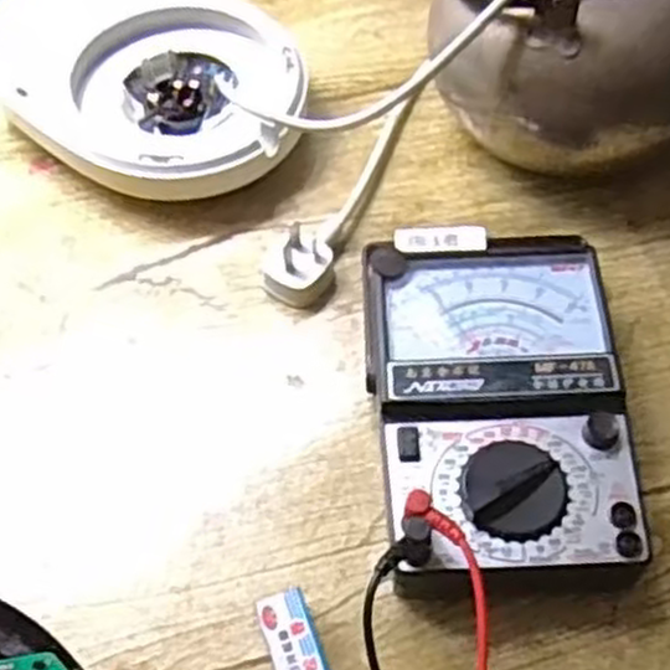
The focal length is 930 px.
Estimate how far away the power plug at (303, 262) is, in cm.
49.2
